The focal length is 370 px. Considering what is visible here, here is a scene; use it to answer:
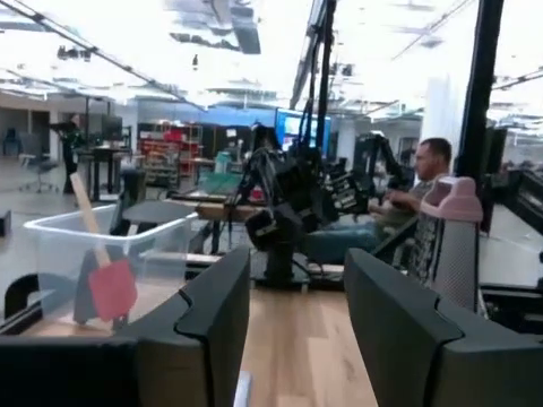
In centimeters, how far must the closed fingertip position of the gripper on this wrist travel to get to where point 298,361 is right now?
39.1

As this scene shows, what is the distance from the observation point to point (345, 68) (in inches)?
176.41

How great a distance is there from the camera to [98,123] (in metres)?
4.462

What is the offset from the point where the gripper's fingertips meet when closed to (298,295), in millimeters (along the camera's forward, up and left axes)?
(550, -146, -38)

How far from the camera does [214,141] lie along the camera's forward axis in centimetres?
439.6

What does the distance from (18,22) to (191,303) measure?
5.587 metres

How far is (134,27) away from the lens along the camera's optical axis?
4.422 metres

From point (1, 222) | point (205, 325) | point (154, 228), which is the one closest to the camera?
point (205, 325)

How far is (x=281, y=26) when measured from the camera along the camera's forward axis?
4309 mm

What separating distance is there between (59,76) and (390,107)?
4200 mm

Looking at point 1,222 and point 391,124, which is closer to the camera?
point 1,222

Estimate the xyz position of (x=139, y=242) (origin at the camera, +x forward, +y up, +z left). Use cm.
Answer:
(53.5, -5.7, 19.3)

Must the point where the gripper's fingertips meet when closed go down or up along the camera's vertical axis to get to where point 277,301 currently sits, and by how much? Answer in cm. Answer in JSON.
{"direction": "down", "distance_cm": 14.9}

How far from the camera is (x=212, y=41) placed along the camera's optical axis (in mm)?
4509

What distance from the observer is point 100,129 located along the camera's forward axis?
14.636ft

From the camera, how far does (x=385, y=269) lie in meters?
0.089

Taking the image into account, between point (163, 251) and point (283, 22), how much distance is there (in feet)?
13.896

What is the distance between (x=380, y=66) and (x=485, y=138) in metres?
4.156

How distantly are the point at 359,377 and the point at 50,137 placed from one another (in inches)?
201.08

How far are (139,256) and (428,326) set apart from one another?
53.2cm

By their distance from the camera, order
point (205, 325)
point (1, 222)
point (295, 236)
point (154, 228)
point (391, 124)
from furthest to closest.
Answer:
point (391, 124)
point (1, 222)
point (295, 236)
point (154, 228)
point (205, 325)

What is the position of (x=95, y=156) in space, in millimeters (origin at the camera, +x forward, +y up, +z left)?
(4395, 565, 2122)

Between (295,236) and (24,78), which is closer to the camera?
(295,236)

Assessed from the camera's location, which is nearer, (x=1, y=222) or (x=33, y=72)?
(x=1, y=222)

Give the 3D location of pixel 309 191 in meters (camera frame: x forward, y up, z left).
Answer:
(0.586, 0.019, -0.060)

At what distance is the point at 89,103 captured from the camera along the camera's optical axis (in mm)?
4454

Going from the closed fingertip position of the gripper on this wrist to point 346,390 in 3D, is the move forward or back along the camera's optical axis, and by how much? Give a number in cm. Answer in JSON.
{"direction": "forward", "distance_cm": 29.8}
